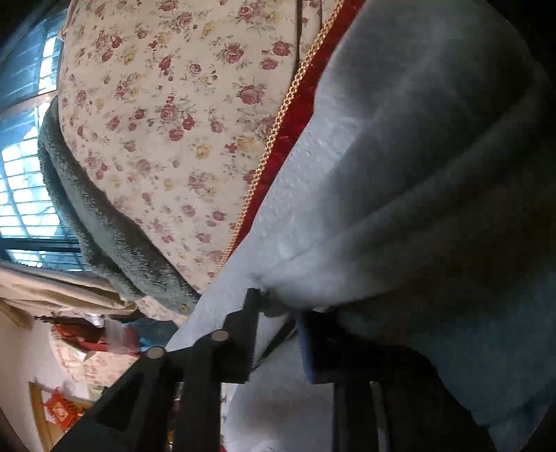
<question>Of the two, the spot at (211, 212) and the spot at (349, 307), which one is farther back?
A. the spot at (211, 212)
B. the spot at (349, 307)</question>
<answer>A</answer>
<question>What distance separates the spot at (114, 122) from the camera?
A. 52.0 cm
B. 24.4 cm</question>
<answer>B</answer>
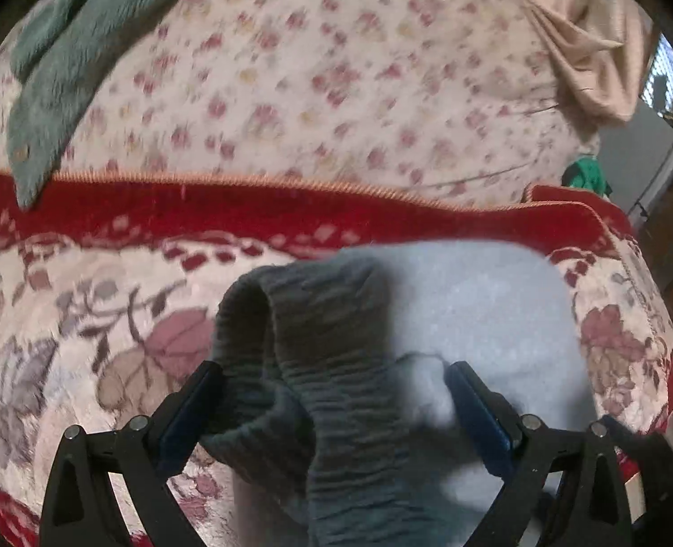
<question>Of the two, the spot at (447, 213) and the spot at (362, 82), which one is farther back?
A. the spot at (447, 213)
B. the spot at (362, 82)</question>
<answer>A</answer>
<question>What distance separates the spot at (302, 198) from the camera?
A. 54.6 cm
B. 88.8 cm
C. 33.6 cm</question>
<answer>C</answer>
